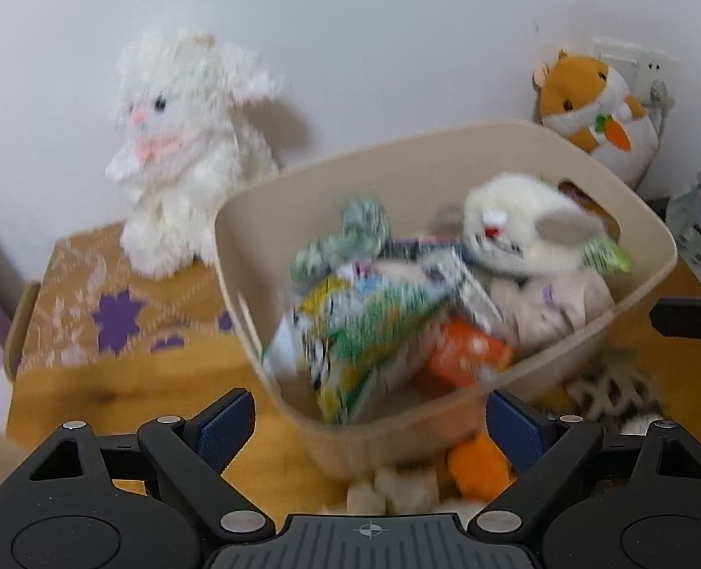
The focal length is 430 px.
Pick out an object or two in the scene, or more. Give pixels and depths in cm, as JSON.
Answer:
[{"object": "wooden tabletop", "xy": [140, 394], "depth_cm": 33.0}, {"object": "orange packet", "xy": [466, 354], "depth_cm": 27.6}, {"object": "patterned brown box", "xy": [99, 307], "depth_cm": 39.4}, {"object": "beige bin", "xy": [658, 255], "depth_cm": 26.7}, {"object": "white plush rabbit", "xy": [187, 144], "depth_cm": 31.7}, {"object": "grey ear", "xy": [569, 226], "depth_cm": 26.2}]

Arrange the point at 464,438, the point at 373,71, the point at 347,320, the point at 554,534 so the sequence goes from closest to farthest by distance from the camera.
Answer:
the point at 554,534, the point at 347,320, the point at 464,438, the point at 373,71

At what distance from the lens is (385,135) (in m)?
0.482

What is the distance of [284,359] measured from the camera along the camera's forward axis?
0.239 meters

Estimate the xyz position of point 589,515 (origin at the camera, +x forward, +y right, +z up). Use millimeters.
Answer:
(55, 38, -37)

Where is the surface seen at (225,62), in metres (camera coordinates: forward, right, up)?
(0.311, -0.103, 0.180)

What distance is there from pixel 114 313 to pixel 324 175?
0.249 m

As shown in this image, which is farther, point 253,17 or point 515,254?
point 253,17

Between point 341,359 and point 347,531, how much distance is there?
0.515ft

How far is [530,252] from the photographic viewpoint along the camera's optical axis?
275 millimetres

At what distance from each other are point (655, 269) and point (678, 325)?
0.122m

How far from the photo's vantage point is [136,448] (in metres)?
0.085

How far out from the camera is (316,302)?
0.761 ft

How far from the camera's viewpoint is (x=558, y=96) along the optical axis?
0.417 metres

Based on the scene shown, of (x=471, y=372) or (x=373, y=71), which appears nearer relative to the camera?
(x=471, y=372)

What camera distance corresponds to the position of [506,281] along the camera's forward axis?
0.306 m

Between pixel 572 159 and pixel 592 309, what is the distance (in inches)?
5.80

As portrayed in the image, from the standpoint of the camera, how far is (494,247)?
28.8 centimetres
